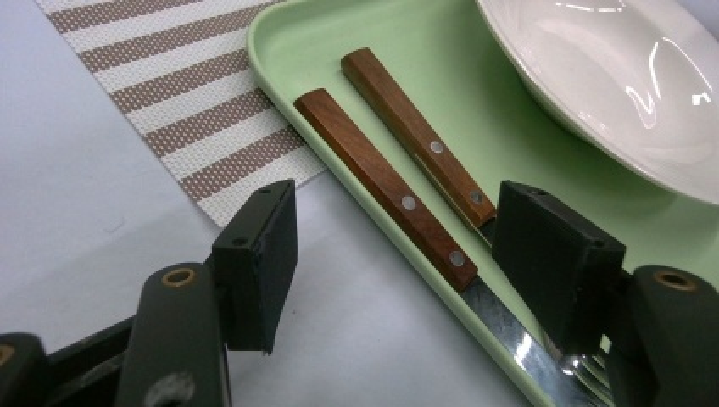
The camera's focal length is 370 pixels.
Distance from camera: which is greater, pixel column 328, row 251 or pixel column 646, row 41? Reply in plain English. Out of pixel column 328, row 251 and pixel column 646, row 41, the one further from the camera is pixel column 646, row 41.
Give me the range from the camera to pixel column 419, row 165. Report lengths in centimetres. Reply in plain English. From the lens, pixel column 419, row 165 is about 16.5 cm away.
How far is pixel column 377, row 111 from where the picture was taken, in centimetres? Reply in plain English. Pixel column 377, row 111 has a depth from the camera of 17.0 cm.
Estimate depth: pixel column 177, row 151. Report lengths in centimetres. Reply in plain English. The z-distance from the camera to pixel column 177, row 151 is 13.7 cm.
